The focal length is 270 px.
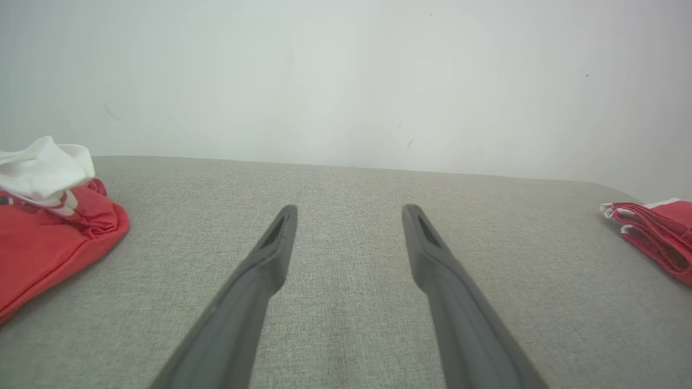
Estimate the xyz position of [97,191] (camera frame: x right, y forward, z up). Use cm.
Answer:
(-25.1, 25.2, 1.5)

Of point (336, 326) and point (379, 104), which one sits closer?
point (336, 326)

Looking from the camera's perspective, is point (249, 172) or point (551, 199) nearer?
point (249, 172)

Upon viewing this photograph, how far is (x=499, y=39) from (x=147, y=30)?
25.12 inches

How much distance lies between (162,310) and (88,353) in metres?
0.043

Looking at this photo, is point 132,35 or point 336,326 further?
point 132,35

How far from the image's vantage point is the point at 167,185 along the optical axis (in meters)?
0.304

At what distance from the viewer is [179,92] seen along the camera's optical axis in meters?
0.471

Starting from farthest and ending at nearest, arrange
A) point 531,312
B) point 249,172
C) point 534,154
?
point 534,154 → point 249,172 → point 531,312

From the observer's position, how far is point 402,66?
503 millimetres

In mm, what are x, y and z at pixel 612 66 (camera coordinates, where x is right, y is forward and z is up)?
(598, 555, 316)

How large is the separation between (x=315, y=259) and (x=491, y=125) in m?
0.559

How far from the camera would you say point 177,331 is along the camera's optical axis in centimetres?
16.4

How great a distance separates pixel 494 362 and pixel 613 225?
46.2 cm

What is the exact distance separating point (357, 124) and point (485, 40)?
11.66 inches

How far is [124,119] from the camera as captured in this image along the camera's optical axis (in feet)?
1.568

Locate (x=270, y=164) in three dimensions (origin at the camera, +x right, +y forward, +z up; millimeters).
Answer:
(-117, 397, 64)

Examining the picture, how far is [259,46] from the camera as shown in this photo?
0.453m

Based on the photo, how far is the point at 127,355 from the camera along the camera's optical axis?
149 millimetres

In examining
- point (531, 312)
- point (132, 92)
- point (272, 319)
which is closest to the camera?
point (272, 319)

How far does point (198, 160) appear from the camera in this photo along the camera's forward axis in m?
0.385

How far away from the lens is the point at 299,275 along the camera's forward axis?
0.692 feet

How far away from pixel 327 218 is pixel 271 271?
0.198m
